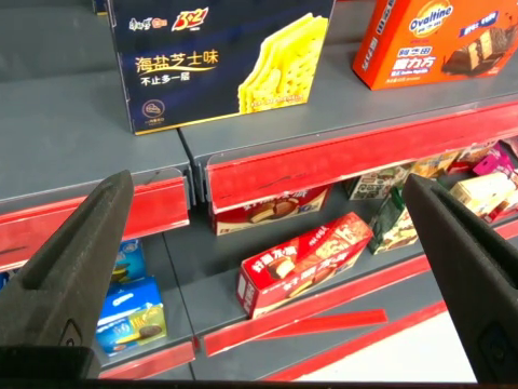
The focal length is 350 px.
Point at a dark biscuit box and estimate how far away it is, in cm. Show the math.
Position in the image: (219, 55)
Edge pixels: (120, 66), (315, 66)
Size in pixels = 315 − 120 = 195 px
True size ≈ 15.0 cm
Depth = focal length × true size ÷ size in pixels = 350 × 15.0 ÷ 195 = 26.9 cm
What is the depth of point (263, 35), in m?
0.25
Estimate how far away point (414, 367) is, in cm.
106.5
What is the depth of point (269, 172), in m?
0.28
